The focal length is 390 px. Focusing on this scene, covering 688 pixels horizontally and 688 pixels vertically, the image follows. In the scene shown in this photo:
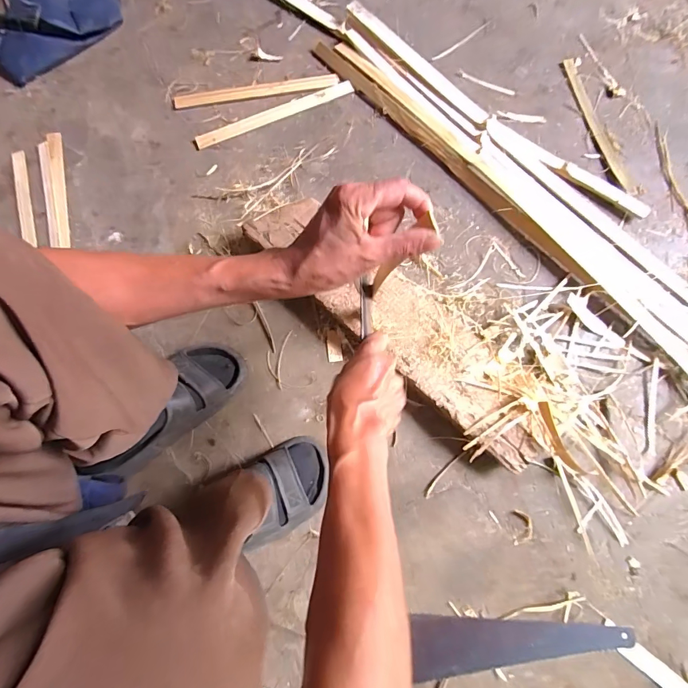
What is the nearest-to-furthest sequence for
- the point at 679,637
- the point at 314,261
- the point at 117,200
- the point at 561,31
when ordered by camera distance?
1. the point at 314,261
2. the point at 679,637
3. the point at 117,200
4. the point at 561,31

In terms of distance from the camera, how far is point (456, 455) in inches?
23.43

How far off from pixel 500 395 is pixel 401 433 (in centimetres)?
15.6

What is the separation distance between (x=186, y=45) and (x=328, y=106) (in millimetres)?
304

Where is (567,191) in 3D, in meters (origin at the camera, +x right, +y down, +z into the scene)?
(0.392, -0.268, 0.693)

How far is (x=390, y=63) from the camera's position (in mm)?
737

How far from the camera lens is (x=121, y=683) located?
0.374ft

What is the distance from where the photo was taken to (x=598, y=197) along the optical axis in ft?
2.275

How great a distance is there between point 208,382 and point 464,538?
0.433m

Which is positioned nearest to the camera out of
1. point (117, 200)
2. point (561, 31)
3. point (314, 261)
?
point (314, 261)

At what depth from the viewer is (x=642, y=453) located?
0.602 meters

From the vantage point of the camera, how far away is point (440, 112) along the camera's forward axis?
711 mm

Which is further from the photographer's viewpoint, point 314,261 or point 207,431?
point 207,431

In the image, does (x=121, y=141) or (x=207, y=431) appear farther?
(x=121, y=141)

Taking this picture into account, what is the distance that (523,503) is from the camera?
1.912ft

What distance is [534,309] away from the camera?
2.078 ft

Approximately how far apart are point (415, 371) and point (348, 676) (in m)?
0.415

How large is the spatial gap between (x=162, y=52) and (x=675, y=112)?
0.980 m

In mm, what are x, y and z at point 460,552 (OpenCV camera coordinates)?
(166, 297, 562)

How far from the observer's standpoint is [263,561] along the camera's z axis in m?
0.553

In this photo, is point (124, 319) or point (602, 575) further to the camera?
point (602, 575)

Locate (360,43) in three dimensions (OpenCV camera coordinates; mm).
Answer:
(31, -573, 752)

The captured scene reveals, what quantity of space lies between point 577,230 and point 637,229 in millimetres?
112
